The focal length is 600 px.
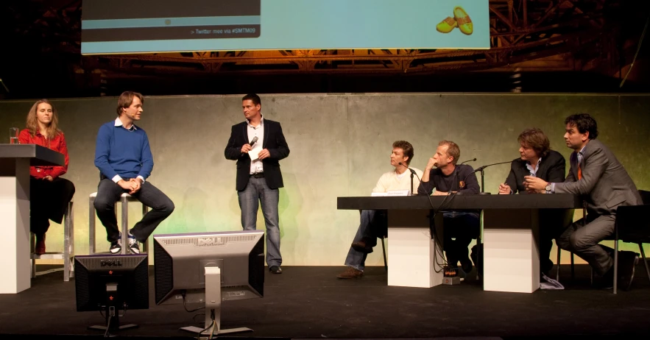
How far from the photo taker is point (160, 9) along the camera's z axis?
5.49 meters

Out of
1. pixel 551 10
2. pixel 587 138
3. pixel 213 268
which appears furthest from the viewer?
pixel 551 10

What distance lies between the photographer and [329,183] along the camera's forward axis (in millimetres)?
6004

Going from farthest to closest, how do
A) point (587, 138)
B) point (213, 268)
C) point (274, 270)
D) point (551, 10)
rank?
point (551, 10), point (274, 270), point (587, 138), point (213, 268)

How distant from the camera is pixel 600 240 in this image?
404 centimetres

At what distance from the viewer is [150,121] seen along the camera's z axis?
6.07m

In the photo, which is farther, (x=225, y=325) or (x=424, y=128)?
(x=424, y=128)

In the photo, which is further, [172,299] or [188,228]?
[188,228]

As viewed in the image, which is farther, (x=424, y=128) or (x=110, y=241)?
(x=424, y=128)

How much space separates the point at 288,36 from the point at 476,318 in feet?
10.4

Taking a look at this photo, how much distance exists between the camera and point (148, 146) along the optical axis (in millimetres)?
4922

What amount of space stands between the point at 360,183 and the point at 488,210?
202 cm

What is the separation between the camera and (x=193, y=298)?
2.71 meters

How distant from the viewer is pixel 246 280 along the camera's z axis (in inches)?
108

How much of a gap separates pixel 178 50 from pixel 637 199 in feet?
12.8

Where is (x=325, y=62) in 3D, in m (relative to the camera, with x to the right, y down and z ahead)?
(0.00, -1.41, 7.85)

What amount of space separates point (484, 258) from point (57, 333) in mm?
2703

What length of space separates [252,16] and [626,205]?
11.2ft

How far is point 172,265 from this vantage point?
8.70 ft

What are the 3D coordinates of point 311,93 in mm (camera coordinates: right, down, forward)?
(-140, -771, 6023)

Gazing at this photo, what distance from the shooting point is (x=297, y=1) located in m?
5.41

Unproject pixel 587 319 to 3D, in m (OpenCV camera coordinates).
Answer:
(1.34, 0.76, 3.07)

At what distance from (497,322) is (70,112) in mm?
4813
